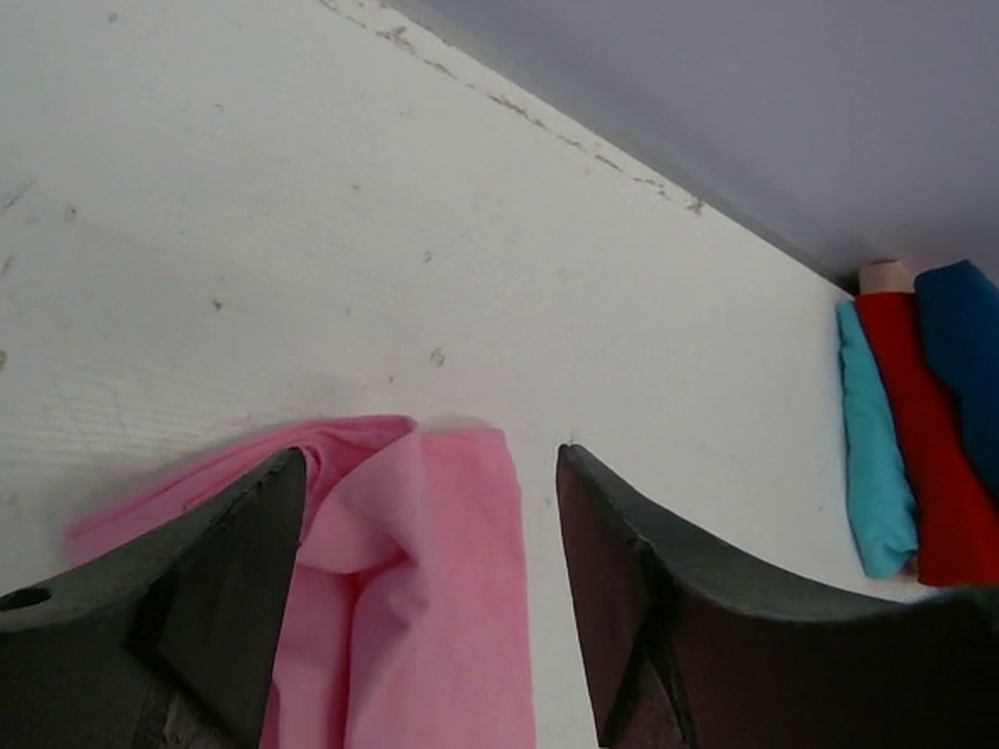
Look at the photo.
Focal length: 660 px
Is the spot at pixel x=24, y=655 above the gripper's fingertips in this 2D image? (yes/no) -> No.
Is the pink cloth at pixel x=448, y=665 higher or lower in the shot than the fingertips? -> Lower.
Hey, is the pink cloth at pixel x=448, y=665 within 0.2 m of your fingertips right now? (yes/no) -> Yes.
